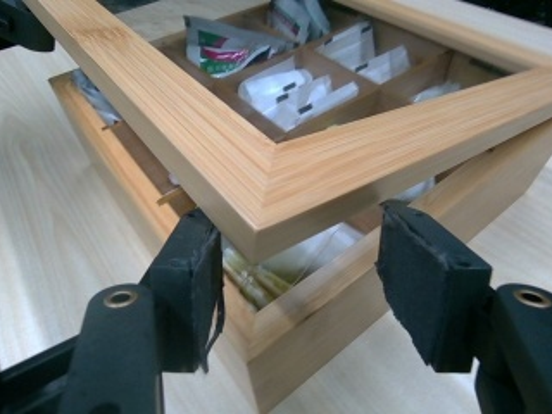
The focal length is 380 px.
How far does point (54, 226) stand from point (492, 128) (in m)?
0.262

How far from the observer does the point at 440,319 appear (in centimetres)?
7.2

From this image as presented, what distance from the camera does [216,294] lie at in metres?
0.087

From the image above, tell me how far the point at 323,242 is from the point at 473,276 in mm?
96

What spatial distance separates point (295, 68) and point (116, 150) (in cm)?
13.4

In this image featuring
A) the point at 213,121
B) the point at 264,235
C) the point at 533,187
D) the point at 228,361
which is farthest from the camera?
the point at 533,187

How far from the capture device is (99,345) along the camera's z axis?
54 millimetres

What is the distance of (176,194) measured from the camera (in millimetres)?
166

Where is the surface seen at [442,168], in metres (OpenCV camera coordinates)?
(0.058, -0.013, 0.131)

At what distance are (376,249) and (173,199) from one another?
8.8 centimetres

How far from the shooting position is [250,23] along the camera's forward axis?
0.291 m

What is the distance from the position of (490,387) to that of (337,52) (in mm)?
245

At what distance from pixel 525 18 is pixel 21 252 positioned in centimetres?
226.2

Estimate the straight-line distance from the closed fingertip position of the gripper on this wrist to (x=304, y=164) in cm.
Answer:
2.3

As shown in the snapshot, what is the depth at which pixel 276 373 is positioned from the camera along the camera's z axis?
143 millimetres

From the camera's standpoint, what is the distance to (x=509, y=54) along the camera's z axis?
0.729 ft

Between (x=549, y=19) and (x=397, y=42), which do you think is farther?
(x=549, y=19)

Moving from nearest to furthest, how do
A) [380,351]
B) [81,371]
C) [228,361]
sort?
[81,371]
[228,361]
[380,351]

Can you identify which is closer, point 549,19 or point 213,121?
point 213,121

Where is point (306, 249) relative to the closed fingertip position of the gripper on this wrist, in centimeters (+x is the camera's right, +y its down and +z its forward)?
(0.6, 1.2, 5.1)

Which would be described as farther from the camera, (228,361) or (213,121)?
(228,361)

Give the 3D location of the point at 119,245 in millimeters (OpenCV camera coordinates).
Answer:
(-101, 25, 240)

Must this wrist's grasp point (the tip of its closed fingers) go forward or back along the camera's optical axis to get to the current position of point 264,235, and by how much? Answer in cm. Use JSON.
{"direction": "back", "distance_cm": 3.2}

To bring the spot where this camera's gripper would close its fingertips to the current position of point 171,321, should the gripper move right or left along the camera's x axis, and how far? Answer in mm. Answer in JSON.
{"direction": "left", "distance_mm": 27}

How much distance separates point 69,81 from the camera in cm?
23.4

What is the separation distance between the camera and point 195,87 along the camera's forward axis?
13.7 cm

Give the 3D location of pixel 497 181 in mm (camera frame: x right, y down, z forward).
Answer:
(110, -12, 187)
